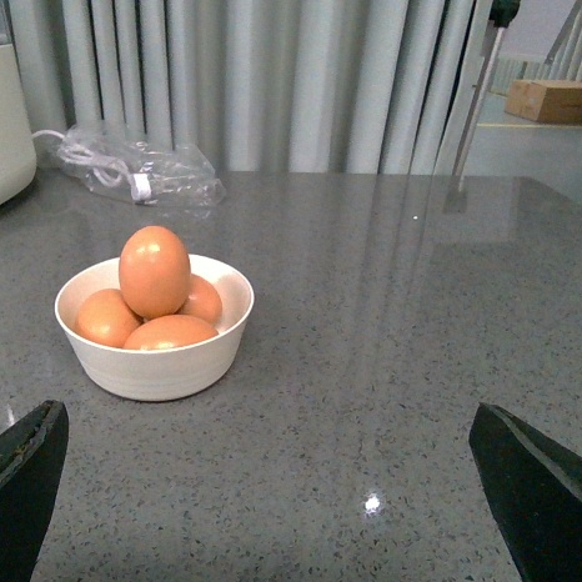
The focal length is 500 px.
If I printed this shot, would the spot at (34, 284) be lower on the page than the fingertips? no
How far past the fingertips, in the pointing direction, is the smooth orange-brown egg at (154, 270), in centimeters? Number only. 17.8
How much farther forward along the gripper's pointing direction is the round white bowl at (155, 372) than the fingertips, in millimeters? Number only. 135
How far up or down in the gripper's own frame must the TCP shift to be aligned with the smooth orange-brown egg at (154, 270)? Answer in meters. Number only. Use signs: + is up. -0.054
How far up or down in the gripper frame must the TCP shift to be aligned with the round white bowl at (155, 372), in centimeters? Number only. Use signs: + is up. -9.3
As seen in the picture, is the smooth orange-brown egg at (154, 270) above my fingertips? yes
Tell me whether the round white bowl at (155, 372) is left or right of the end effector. left
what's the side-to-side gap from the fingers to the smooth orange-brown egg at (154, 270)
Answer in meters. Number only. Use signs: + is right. -0.046
